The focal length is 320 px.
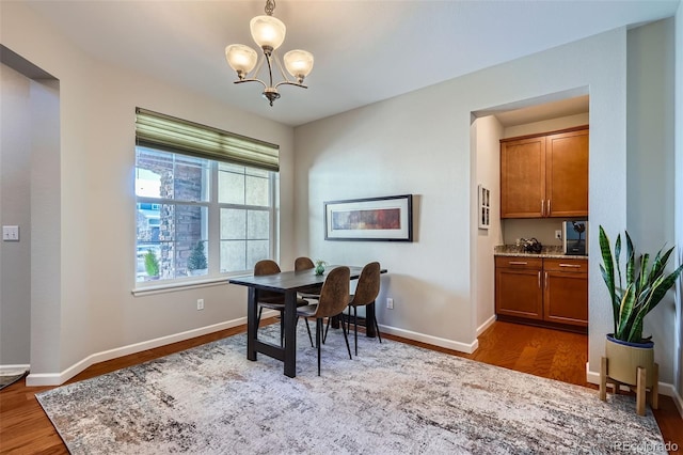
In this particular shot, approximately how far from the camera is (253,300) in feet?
9.66

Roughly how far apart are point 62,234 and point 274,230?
2.37 metres

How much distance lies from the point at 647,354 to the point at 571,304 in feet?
6.13

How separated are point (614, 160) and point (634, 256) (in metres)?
0.72

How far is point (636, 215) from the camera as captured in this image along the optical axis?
7.84 feet

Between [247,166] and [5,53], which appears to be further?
[247,166]

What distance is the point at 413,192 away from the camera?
3.52 metres

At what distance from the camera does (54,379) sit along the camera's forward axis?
2.44 meters

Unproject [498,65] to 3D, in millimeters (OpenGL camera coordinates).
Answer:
(1449, 1488, -2951)

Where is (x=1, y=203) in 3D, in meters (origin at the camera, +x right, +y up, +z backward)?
(-2.84, 0.20, -2.68)

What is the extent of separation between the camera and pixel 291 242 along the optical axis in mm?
4734

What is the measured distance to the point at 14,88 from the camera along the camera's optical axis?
108 inches

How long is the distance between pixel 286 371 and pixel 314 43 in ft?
8.69

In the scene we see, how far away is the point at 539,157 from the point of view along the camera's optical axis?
427cm

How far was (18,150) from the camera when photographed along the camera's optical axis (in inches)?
106

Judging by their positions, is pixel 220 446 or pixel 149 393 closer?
pixel 220 446

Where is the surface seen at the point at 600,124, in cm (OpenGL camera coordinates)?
(199, 79, -247)

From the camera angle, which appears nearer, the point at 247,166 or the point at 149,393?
the point at 149,393

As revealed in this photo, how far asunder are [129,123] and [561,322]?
5170 millimetres

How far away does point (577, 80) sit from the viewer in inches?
101

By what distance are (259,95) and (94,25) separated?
155 cm

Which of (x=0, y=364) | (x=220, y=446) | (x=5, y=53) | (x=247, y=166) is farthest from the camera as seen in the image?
(x=247, y=166)

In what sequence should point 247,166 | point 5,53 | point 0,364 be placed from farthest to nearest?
point 247,166 → point 0,364 → point 5,53
